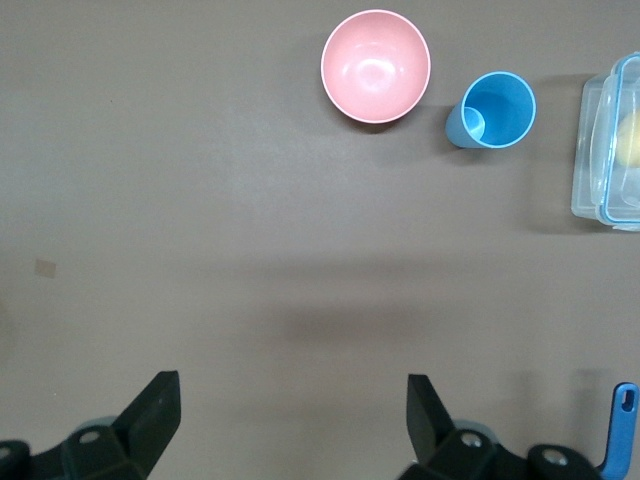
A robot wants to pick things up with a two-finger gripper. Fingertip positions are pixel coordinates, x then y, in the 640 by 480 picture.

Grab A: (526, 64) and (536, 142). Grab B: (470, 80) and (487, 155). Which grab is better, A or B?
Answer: B

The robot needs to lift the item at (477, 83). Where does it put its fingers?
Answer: [[474, 78], [506, 148]]

